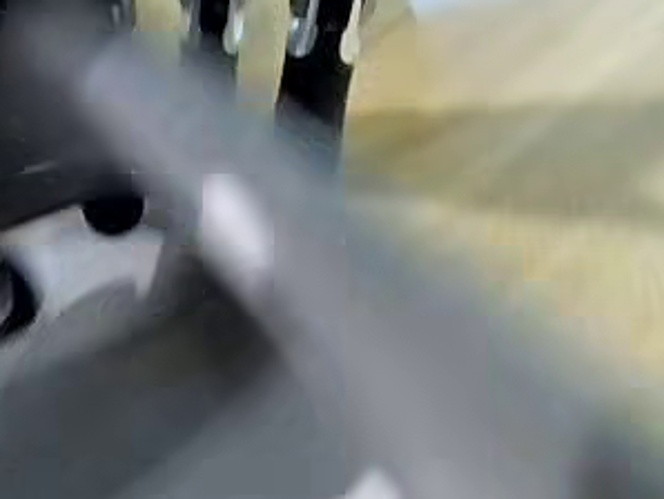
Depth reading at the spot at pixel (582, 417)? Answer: approx. 0.086m
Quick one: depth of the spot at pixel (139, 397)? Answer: approx. 0.129m
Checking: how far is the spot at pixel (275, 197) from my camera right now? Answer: approx. 0.089m
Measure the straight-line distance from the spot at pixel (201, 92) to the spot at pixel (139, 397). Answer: approx. 0.064m
